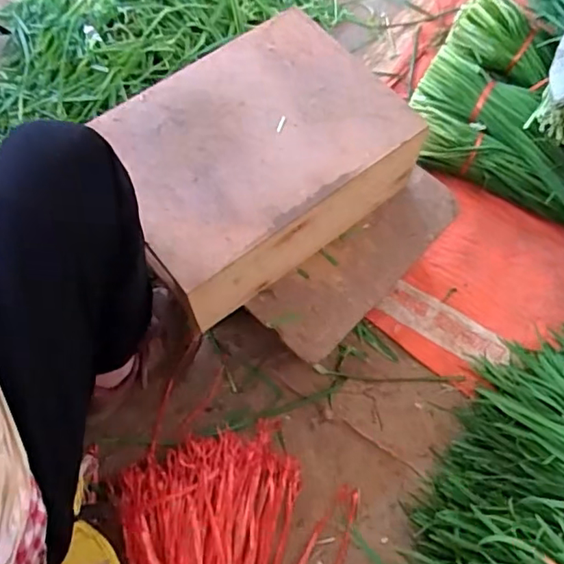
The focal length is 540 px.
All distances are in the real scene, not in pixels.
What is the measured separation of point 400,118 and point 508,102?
0.33 metres

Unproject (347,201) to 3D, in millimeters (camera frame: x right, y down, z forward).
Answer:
(81, -100, 677)

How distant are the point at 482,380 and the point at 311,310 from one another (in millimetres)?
286

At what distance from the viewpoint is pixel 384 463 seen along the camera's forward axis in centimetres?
76.4

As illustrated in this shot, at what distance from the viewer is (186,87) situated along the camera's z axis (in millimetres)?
678

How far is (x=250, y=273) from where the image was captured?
65.0cm

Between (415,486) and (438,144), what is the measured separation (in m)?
0.55

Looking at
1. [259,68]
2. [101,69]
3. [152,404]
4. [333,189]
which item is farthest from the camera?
[101,69]

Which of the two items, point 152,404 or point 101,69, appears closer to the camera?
point 152,404

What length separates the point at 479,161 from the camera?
908mm

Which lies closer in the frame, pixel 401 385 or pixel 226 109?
pixel 226 109

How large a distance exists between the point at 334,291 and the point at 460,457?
0.30 m

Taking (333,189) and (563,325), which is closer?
(333,189)

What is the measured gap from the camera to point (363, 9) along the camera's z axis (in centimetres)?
111.3

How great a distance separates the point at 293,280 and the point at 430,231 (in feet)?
0.66

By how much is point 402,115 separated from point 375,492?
0.50 meters

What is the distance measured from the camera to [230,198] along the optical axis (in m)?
0.63

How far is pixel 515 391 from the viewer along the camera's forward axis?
75.7 cm

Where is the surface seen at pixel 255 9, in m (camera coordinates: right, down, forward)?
(-0.050, -0.519, 1.039)

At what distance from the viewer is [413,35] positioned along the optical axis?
109.2 centimetres

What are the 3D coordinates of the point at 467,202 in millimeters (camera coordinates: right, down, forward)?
(318, -136, 937)

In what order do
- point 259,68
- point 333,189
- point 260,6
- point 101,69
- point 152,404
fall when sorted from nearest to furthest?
point 333,189
point 259,68
point 152,404
point 101,69
point 260,6

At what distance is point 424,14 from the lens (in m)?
1.12
